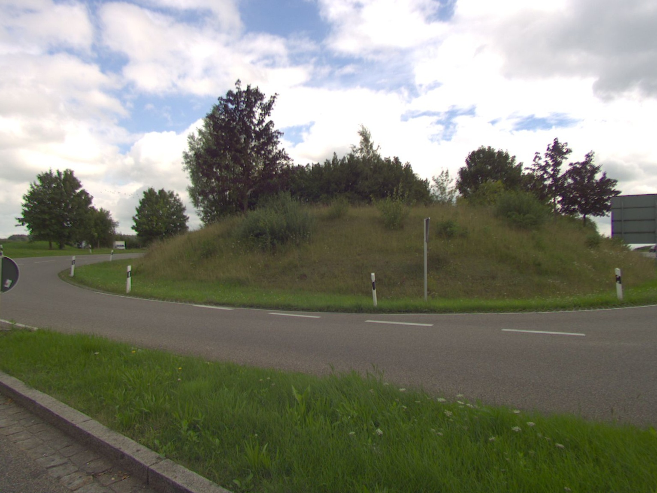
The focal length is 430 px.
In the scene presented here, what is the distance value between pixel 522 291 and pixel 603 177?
39.9 metres

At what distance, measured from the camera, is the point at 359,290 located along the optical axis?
54.6 feet

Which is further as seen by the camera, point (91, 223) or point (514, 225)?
point (91, 223)

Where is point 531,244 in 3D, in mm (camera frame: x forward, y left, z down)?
(21500, -9730, -89)

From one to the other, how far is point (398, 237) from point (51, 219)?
167 feet

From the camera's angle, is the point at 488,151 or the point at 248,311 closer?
the point at 248,311

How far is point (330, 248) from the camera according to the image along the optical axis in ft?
65.4

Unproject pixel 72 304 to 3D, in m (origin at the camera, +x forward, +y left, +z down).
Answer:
(12.44, 7.77, 1.70)

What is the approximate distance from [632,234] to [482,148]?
1690 centimetres

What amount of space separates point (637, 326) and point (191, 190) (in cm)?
3038

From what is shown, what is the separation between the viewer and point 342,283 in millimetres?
16994

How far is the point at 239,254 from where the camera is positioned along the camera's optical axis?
823 inches

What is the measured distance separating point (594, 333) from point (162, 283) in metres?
17.7

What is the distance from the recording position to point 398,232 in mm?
21109

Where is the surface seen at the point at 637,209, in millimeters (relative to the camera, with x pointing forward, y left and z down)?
(36934, -25049, -2905)

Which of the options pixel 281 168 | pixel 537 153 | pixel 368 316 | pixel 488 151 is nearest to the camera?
pixel 368 316

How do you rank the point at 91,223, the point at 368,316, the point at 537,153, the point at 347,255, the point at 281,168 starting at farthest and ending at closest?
the point at 91,223, the point at 537,153, the point at 281,168, the point at 347,255, the point at 368,316

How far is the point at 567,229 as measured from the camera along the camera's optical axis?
29180mm

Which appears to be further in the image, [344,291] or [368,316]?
[344,291]

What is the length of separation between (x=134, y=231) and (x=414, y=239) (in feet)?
210

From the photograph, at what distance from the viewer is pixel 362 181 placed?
106ft

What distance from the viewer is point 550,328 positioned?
30.0ft

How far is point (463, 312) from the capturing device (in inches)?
485
